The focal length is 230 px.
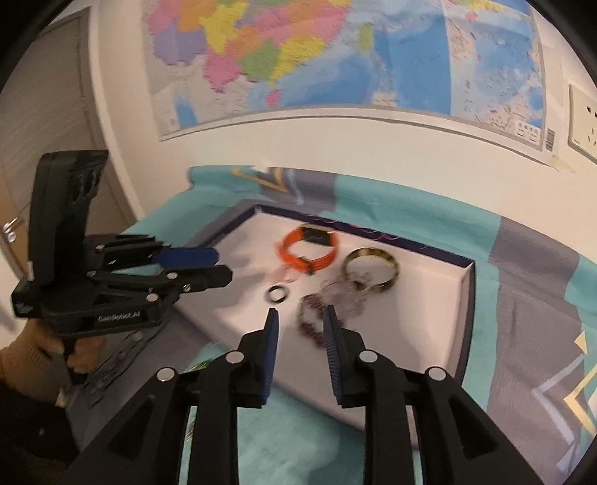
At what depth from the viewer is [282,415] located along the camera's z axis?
143 millimetres

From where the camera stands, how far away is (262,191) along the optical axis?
17.25 inches

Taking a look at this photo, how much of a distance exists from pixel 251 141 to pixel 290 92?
5.43 inches

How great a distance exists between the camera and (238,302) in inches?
9.08

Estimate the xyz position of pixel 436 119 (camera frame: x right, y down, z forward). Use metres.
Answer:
(0.170, -0.173, 0.208)

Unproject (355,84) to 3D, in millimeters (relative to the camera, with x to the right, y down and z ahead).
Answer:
(76, -234, 237)

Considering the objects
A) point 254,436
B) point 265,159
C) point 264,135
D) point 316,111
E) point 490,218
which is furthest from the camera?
point 265,159

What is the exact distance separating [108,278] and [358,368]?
5.74 inches

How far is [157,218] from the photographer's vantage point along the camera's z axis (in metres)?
0.425

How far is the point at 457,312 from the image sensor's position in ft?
0.592

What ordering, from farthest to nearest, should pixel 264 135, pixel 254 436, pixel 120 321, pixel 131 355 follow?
1. pixel 264 135
2. pixel 131 355
3. pixel 254 436
4. pixel 120 321

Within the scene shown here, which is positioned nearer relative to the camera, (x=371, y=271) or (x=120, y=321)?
(x=120, y=321)

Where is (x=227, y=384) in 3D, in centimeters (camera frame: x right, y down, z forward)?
(-2.3, 3.9, 6.1)

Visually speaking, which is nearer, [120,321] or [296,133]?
[120,321]

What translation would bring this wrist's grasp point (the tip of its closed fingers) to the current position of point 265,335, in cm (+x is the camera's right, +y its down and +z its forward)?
(-1.5, -0.3, -3.6)

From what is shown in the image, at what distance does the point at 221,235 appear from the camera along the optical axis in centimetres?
29.1

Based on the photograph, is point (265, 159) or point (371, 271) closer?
point (371, 271)

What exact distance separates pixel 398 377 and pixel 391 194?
0.283m

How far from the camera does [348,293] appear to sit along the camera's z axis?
208 mm

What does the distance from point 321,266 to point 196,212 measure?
0.298 m

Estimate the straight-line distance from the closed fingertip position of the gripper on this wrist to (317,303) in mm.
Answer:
84

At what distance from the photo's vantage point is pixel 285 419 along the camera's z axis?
0.459ft

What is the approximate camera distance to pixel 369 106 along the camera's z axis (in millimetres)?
249

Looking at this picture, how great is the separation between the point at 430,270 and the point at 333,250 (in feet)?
0.364

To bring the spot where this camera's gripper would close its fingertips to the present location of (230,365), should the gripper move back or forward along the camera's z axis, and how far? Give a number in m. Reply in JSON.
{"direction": "back", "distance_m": 0.059}

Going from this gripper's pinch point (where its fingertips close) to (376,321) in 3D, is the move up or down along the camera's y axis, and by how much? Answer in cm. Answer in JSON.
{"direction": "down", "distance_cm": 2.0}

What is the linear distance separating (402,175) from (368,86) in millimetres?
135
